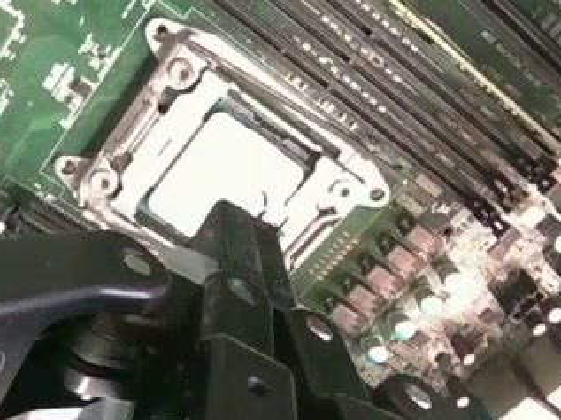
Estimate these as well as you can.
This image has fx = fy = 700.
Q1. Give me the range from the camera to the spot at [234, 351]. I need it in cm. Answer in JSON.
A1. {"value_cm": 9.6}

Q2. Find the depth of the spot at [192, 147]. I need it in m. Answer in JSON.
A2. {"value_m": 0.236}

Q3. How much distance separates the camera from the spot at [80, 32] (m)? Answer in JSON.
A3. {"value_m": 0.224}

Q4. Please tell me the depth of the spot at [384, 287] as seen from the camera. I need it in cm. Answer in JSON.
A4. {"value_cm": 27.4}

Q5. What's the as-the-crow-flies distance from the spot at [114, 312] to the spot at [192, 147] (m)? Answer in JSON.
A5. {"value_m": 0.139}

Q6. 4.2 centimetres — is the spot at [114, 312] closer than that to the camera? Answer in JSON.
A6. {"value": false}

